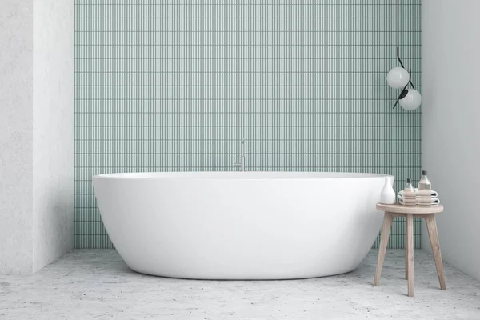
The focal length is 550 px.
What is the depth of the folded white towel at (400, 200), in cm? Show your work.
Endpoints: (397, 199), (439, 201)
True size ≈ 22.2 cm
Size in the image = √((439 − 397)² + (201 − 199)²) = 42 px
Depth = focal length × true size / size in the image = 550 × 22.2 / 42 = 290.7 cm
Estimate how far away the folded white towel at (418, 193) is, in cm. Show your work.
Endpoints: (398, 192), (438, 194)
True size ≈ 20.8 cm
Size in the image = √((438 − 398)² + (194 − 192)²) = 40 px
Depth = focal length × true size / size in the image = 550 × 20.8 / 40 = 286.0 cm
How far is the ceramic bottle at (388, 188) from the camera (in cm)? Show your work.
Endpoints: (390, 176), (387, 204)
True size ≈ 15.1 cm
Size in the image = √((390 − 387)² + (204 − 176)²) = 28 px
Depth = focal length × true size / size in the image = 550 × 15.1 / 28 = 296.6 cm
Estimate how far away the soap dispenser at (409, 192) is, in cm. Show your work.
Endpoints: (408, 178), (408, 206)
True size ≈ 14.3 cm
Size in the image = 206 − 178 = 28 px
Depth = focal length × true size / size in the image = 550 × 14.3 / 28 = 280.9 cm
